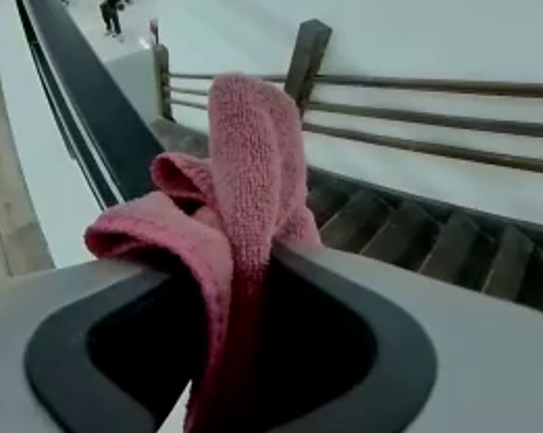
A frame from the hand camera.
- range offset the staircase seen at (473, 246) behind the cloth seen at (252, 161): 1.2 m
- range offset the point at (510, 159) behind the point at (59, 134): 0.5 m
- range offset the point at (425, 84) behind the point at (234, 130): 1.1 m
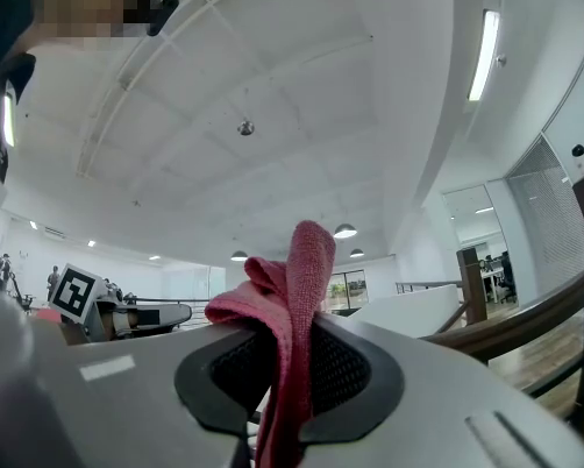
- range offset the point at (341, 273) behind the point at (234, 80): 5.0 m
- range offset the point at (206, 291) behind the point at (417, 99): 4.8 m
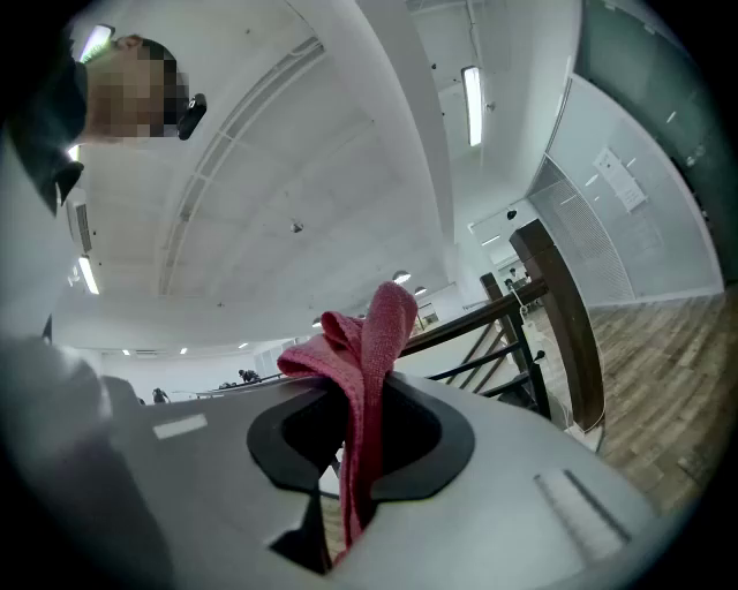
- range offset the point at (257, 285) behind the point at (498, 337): 2.4 m
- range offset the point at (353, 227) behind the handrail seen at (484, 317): 2.9 m
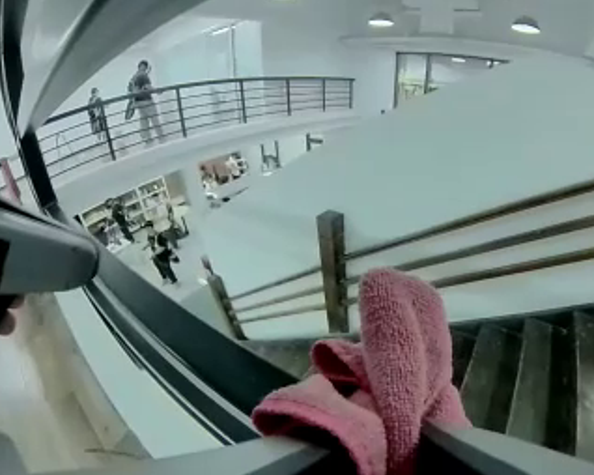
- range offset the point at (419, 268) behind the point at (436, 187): 0.2 m
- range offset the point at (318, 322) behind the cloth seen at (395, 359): 2.3 m
